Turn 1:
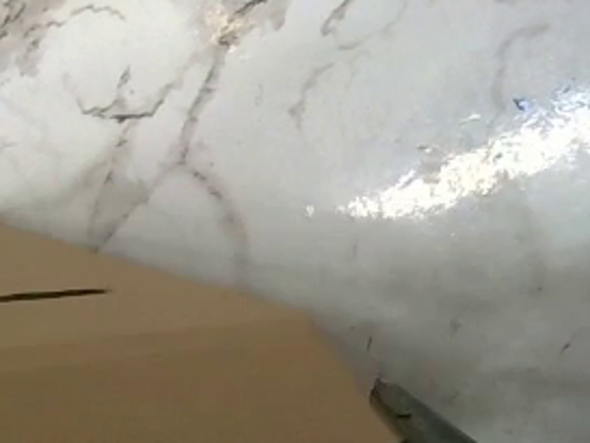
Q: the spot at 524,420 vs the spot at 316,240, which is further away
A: Comparing the spot at 524,420 with the spot at 316,240, the object at greater depth is the spot at 316,240.
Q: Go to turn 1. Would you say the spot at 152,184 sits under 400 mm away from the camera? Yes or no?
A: yes
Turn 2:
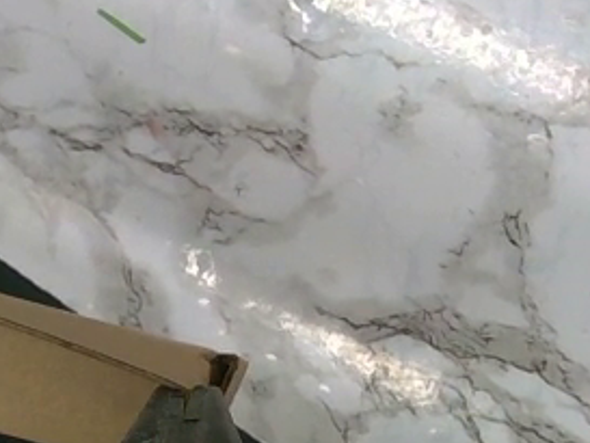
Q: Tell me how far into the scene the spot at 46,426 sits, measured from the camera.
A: The distance between the lens and the spot at 46,426 is 156 mm.
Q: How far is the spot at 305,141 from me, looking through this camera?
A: In this image, the depth of the spot at 305,141 is roughly 340 mm.
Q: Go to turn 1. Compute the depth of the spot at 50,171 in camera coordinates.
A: The spot at 50,171 appears at a camera distance of 232 mm.
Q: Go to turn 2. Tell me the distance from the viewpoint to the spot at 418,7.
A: The camera sees the spot at 418,7 at a depth of 325 mm.
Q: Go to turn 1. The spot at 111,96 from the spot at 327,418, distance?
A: A string stretched from the spot at 111,96 to the spot at 327,418 would measure 123 mm.
